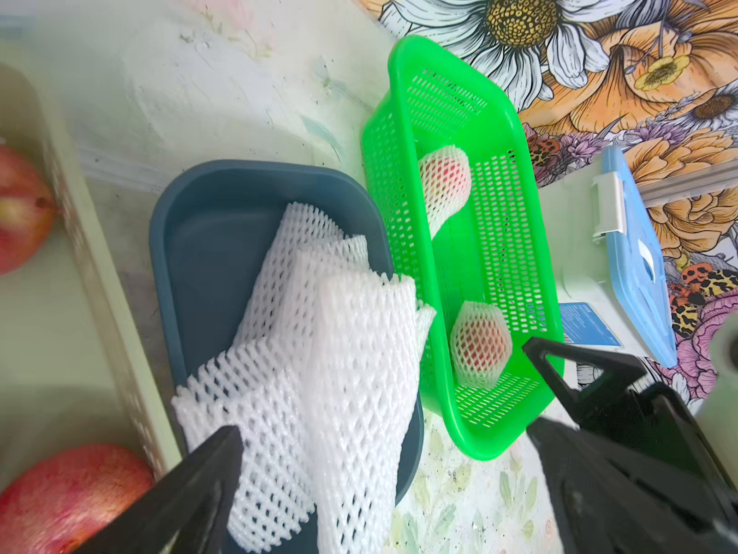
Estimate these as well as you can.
Question: Seen from the wrist camera, if the arm fetches the smooth red apple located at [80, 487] and brings it back to the gripper's starting point, is the trip out a move to the left?
Answer: yes

Question: If the gripper moved right, as seen from its wrist camera, would that carry it toward the smooth red apple?
Answer: no

Question: If this photo were placed immediately to the left of another photo, would the green basket located at [483, 260] be closer to the join than to this photo's outer edge?
Answer: yes

